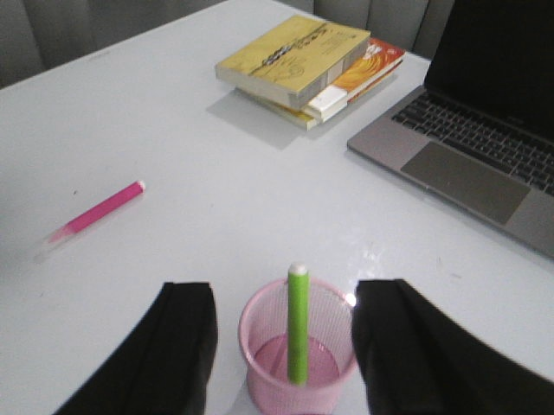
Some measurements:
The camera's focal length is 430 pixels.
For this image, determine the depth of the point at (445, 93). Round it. ~67 centimeters
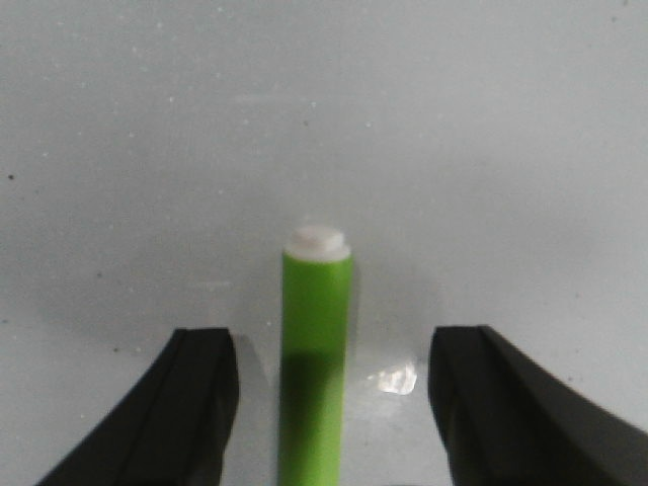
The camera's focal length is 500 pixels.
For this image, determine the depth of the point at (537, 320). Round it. ~13 centimeters
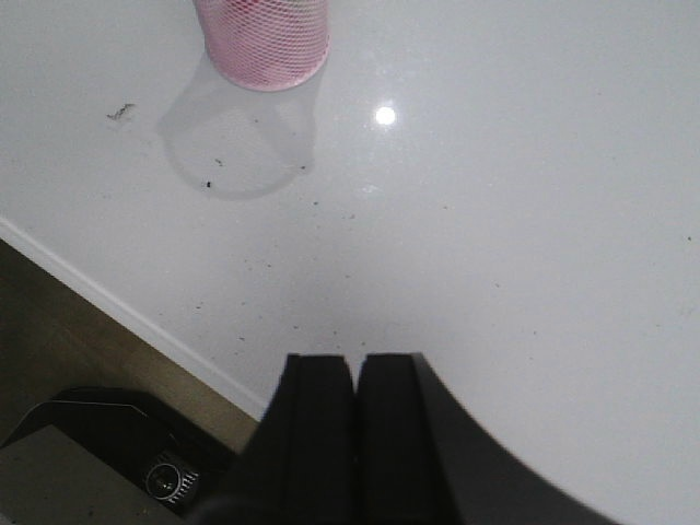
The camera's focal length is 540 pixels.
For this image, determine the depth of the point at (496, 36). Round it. ~37 centimeters
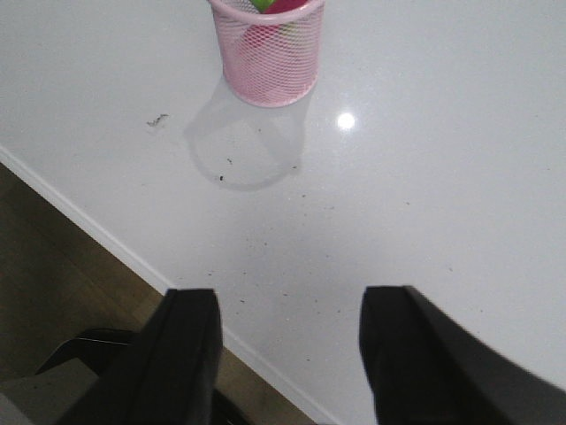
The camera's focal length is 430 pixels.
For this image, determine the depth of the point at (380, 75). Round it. ~38 centimeters
